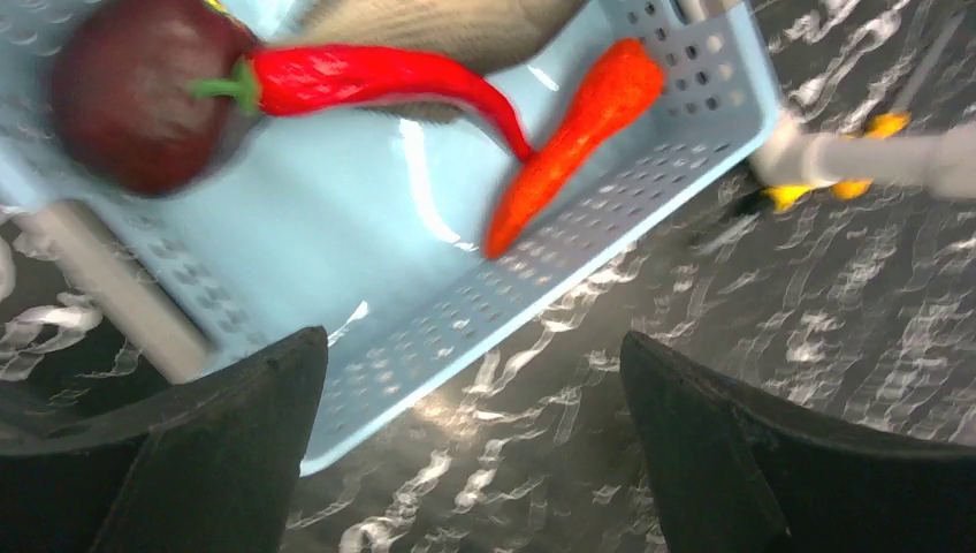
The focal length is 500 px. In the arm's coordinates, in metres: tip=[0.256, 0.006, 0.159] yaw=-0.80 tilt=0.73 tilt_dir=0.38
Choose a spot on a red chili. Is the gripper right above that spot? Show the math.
Red chili: at (381, 78)
Going straight down, the gripper lands at: (392, 262)
Gap right in the picture ≈ -0.013 m
Gap up in the picture ≈ 0.086 m
Picture right, in the arm's axes = (cos(yaw), sin(yaw)) = (cos(-0.80), sin(-0.80)) = (0.697, -0.717)
Picture up, in the arm's axes = (-sin(yaw), cos(yaw)) = (0.717, 0.697)
Move = gap right × picture right + gap up × picture up = -0.013 × (0.697, -0.717) + 0.086 × (0.717, 0.697) = (0.053, 0.069) m
Target = tip + move = (0.256, 0.006) + (0.053, 0.069) = (0.309, 0.075) m
Length of the move = √(0.053² + 0.069²) = 0.087 m
Lined up (within 0.02 m)? 0.087 ≥ 0.02, so no
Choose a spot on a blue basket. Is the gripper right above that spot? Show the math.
Blue basket: at (381, 277)
Going straight down, the gripper lands at: (392, 262)
Gap right in the picture ≈ -0.007 m
Gap up in the picture ≈ -0.009 m
Picture right, in the arm's axes = (cos(yaw), sin(yaw)) = (cos(-0.80), sin(-0.80)) = (0.697, -0.717)
Picture up, in the arm's axes = (-sin(yaw), cos(yaw)) = (0.717, 0.697)
Move = gap right × picture right + gap up × picture up = -0.007 × (0.697, -0.717) + (-0.009) × (0.717, 0.697) = (-0.011, -0.001) m
Target = tip + move = (0.256, 0.006) + (-0.011, -0.001) = (0.245, 0.005) m
Length of the move = √((-0.011)² + (-0.001)²) = 0.011 m
Lined up (within 0.02 m)? 0.011 < 0.02, so yes
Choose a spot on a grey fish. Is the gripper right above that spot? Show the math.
Grey fish: at (449, 23)
Going straight down, the gripper lands at: (392, 262)
Gap right in the picture ≈ 0.024 m
Gap up in the picture ≈ 0.117 m
Picture right, in the arm's axes = (cos(yaw), sin(yaw)) = (cos(-0.80), sin(-0.80)) = (0.697, -0.717)
Picture up, in the arm's axes = (-sin(yaw), cos(yaw)) = (0.717, 0.697)
Move = gap right × picture right + gap up × picture up = 0.024 × (0.697, -0.717) + 0.117 × (0.717, 0.697) = (0.101, 0.064) m
Target = tip + move = (0.256, 0.006) + (0.101, 0.064) = (0.357, 0.070) m
Length of the move = √(0.101² + 0.064²) = 0.120 m
Lined up (within 0.02 m)? 0.120 ≥ 0.02, so no
